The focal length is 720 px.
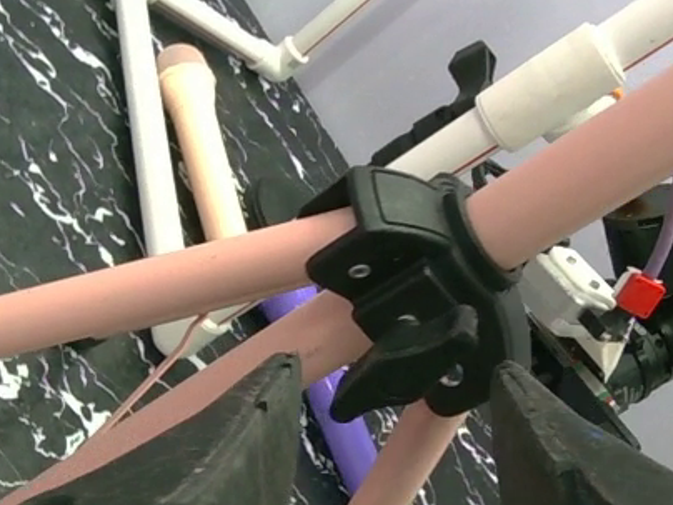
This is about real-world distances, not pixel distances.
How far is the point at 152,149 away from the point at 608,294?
0.34 m

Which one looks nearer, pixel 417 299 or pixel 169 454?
pixel 169 454

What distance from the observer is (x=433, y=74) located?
0.83m

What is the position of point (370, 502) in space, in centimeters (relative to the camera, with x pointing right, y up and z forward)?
(0.9, -6.1, 17.3)

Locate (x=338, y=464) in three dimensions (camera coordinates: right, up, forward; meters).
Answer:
(0.003, -0.160, 0.540)

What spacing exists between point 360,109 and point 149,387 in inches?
20.34

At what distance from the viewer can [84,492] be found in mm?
80

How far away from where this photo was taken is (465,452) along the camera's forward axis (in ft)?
2.34

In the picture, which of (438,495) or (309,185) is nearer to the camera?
(438,495)

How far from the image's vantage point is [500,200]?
0.15 meters

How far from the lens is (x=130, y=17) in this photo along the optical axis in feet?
2.03

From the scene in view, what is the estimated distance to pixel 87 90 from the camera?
56.5 cm

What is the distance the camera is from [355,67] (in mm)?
871

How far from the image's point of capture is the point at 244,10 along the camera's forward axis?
0.86 metres

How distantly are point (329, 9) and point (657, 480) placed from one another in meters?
0.73

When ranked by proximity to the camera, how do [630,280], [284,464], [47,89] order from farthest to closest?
1. [47,89]
2. [630,280]
3. [284,464]

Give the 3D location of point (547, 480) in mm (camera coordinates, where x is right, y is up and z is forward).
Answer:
(27, -29, 88)

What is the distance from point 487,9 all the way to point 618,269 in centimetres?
44.8

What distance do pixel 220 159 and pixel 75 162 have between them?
0.12 meters

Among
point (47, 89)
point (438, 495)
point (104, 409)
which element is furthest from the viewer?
point (438, 495)

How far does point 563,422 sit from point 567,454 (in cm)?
1.3

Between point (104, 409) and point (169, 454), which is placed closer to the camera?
point (169, 454)

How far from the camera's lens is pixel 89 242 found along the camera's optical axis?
1.589 ft
